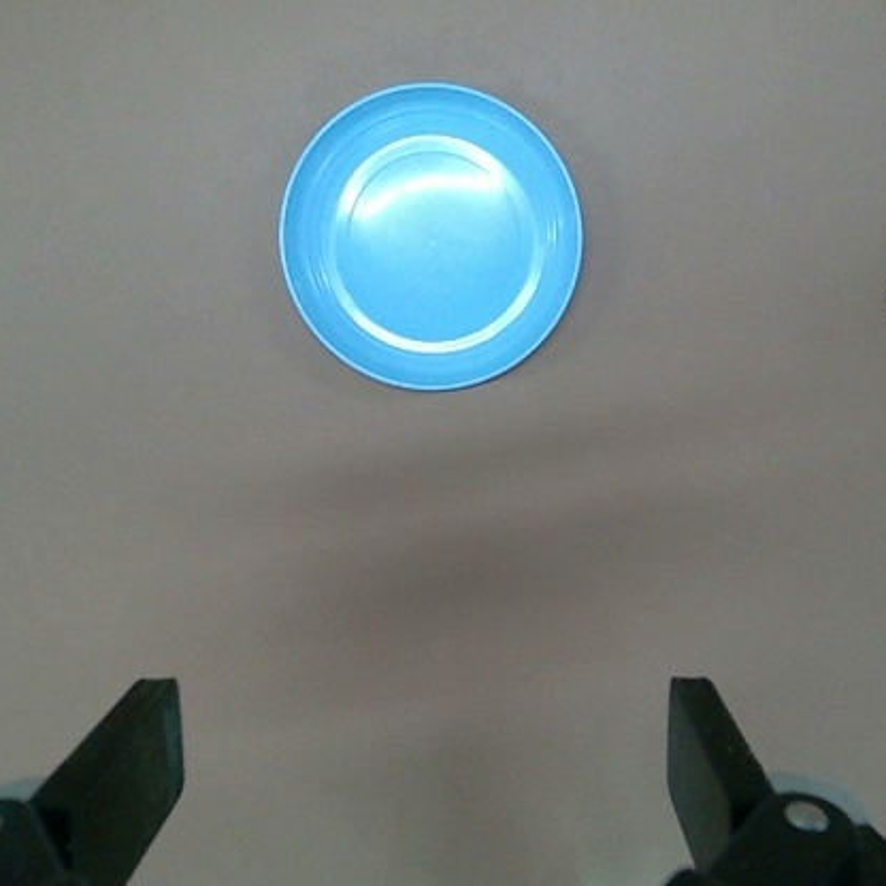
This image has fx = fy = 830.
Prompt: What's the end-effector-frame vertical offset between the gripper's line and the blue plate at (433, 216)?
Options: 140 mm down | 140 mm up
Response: 140 mm up

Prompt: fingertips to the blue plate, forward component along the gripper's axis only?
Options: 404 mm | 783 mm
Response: 404 mm

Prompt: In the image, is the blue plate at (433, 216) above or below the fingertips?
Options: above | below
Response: above

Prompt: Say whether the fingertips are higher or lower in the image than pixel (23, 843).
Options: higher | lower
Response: higher

